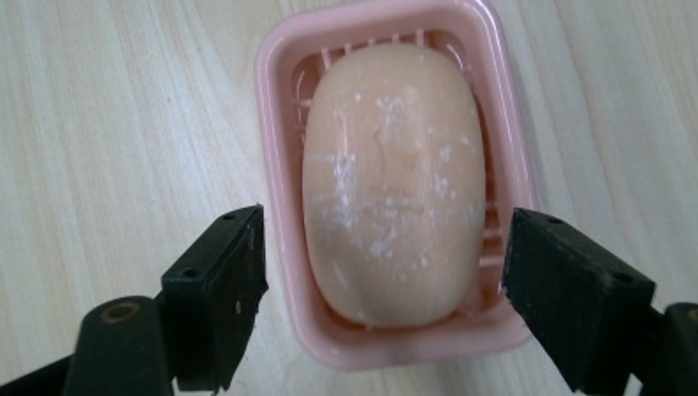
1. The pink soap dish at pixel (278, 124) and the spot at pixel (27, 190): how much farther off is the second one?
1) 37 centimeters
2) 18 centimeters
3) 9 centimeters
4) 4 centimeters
4) 4 centimeters
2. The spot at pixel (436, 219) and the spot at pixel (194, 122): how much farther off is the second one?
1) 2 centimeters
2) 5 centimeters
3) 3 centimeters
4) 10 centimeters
2) 5 centimeters
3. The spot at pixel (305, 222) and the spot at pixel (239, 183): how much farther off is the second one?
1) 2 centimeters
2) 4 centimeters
2) 4 centimeters
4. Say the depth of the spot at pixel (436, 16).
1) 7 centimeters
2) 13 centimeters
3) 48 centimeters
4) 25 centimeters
2) 13 centimeters
